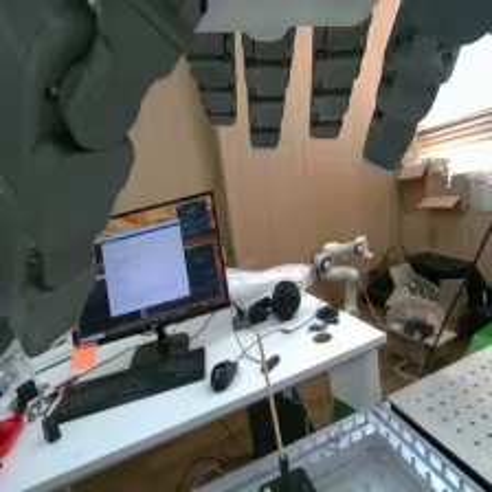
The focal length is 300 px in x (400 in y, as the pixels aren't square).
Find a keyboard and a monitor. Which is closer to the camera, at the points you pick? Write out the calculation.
Keyboard: pixel (135, 383), depth ~ 88.3 cm
Monitor: pixel (161, 264), depth ~ 104.9 cm
Comparison: 88.3 < 104.9
Closer to the camera: keyboard
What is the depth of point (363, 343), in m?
0.840
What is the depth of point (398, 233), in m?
3.149
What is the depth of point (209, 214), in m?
1.074
